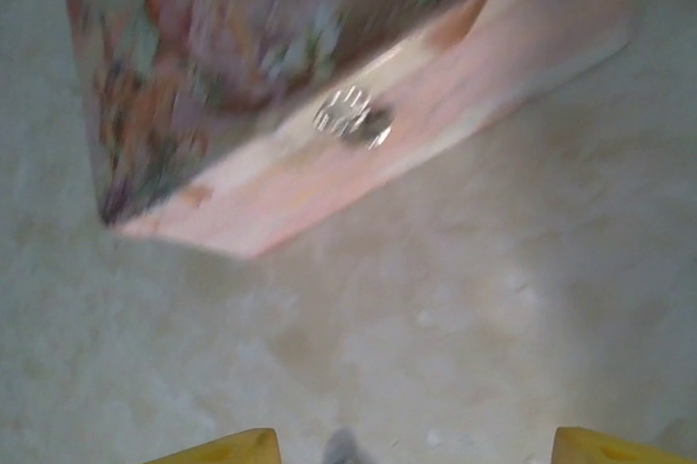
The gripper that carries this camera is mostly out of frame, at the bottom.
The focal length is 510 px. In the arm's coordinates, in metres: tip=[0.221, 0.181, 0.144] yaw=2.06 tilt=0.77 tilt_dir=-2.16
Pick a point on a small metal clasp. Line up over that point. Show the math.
Small metal clasp: at (351, 116)
Where the gripper would land: (547, 405)
Error right in the picture: about -0.055 m
Error up in the picture: about 0.111 m
Picture right, in the arm's axes = (cos(yaw), sin(yaw)) = (cos(2.06), sin(2.06)) = (-0.470, 0.883)
Picture up, in the arm's axes = (-sin(yaw), cos(yaw)) = (-0.883, -0.470)
Move = error right * picture right + error up * picture up = -0.055 * (-0.470, 0.883) + 0.111 * (-0.883, -0.470) = (-0.072, -0.101) m
New position = tip + move = (0.221, 0.181) + (-0.072, -0.101) = (0.149, 0.080) m
Length of the move = sqrt((-0.072)^2 + (-0.101)^2) = 0.124 m
Lined up already (within 0.02 m)? 0.124 >= 0.02, so no
